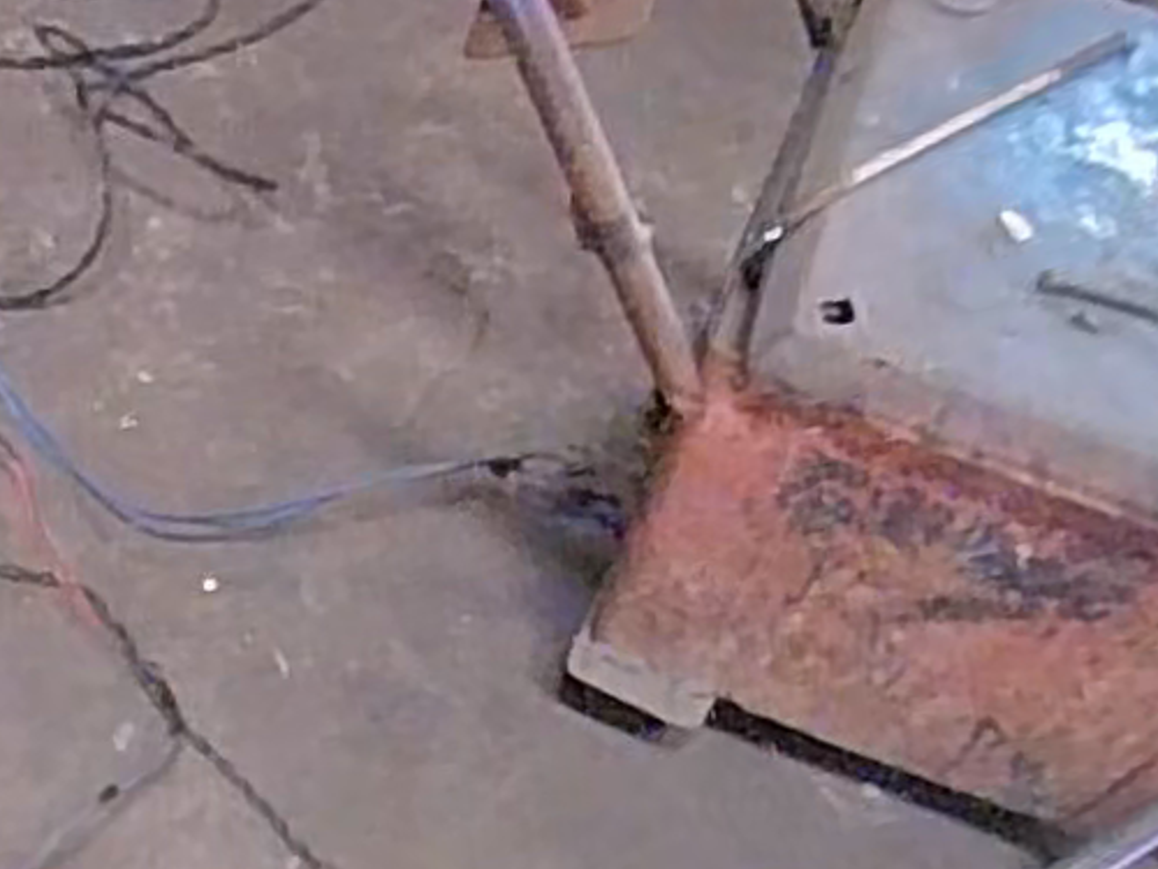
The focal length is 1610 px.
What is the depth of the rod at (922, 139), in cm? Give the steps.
Endpoints: (749, 244), (1128, 33)
True span ~ 26.2 cm
Span in the image = sqrt((1128 - 749)**2 + (244 - 33)**2) = 434 px
Distance from the camera = focal length * true span / span in the image = 1610 * 26.2 / 434 = 97.2 cm
